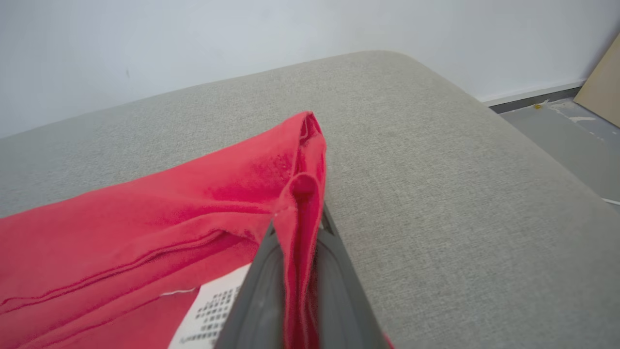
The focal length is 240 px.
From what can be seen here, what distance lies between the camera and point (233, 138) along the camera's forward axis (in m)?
0.233

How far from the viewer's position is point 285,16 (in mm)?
442

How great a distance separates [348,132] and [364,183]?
0.065 metres

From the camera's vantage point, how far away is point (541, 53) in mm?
595

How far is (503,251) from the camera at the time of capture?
14.3 cm

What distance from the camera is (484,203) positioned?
6.54 inches

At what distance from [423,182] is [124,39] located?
21.72 inches

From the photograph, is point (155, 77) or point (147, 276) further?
point (155, 77)

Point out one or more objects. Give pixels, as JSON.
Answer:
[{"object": "red hem", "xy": [301, 227]}]

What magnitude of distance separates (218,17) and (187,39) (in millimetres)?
72

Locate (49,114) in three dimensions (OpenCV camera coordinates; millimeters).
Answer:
(-543, -161, 465)

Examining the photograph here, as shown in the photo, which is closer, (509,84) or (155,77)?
(155,77)

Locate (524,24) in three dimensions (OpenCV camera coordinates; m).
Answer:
(0.511, -0.399, 0.534)

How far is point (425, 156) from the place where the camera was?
0.651 feet

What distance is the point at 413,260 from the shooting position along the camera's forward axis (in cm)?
14.5

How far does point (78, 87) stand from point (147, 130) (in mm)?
360

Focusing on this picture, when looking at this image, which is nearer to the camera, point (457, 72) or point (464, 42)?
point (464, 42)

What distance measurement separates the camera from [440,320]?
0.403 ft
